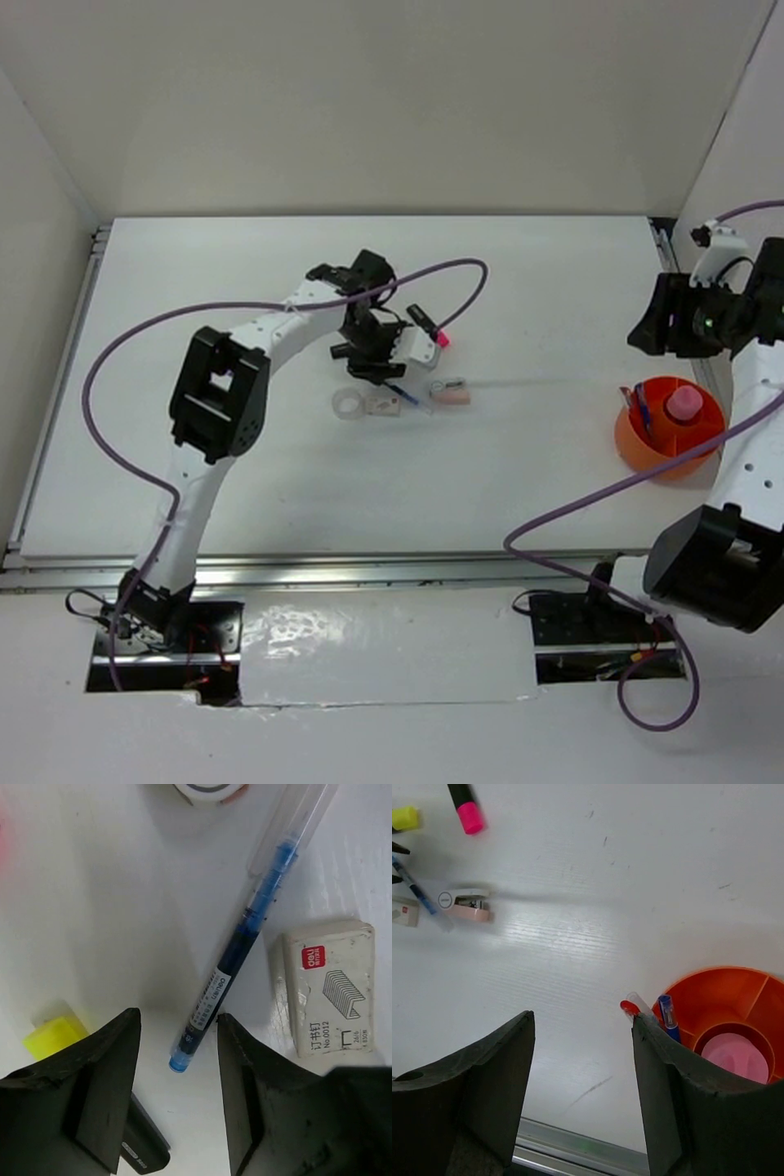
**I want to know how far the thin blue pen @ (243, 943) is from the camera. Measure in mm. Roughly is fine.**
130

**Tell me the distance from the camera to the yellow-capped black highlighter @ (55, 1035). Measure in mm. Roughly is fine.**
152

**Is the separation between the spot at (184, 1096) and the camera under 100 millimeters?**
No

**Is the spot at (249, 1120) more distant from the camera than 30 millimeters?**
Yes

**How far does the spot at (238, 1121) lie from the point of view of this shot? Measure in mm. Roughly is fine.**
84

